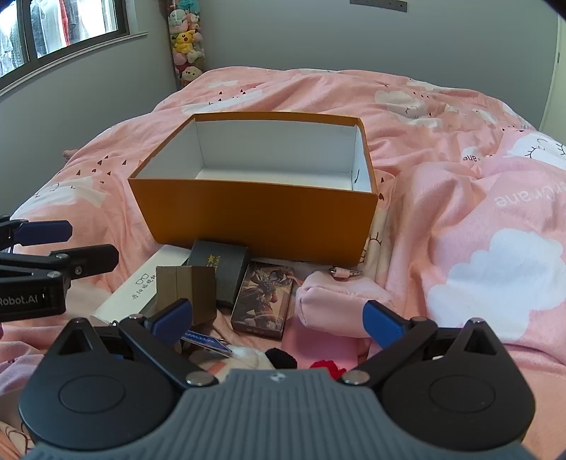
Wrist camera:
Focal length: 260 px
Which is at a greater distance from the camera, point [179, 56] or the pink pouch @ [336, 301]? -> Point [179, 56].
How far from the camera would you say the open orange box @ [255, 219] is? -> Around 301 mm.
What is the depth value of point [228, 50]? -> Around 1778 mm.
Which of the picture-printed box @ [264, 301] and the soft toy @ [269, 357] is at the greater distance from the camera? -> The picture-printed box.
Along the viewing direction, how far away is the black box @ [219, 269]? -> Around 312 mm.
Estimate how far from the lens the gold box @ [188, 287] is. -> Around 242 mm.
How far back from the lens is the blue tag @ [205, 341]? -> Around 207 mm.
